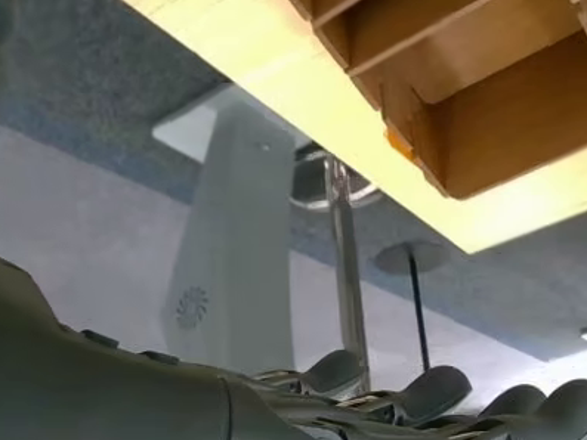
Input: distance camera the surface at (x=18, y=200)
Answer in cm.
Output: ~227 cm
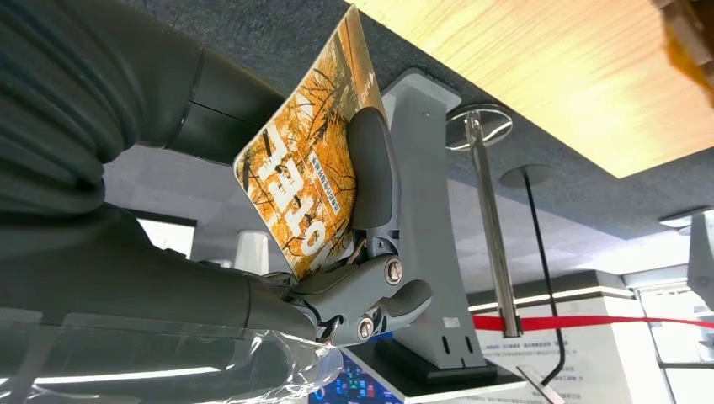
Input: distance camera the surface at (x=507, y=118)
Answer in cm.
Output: ~180 cm
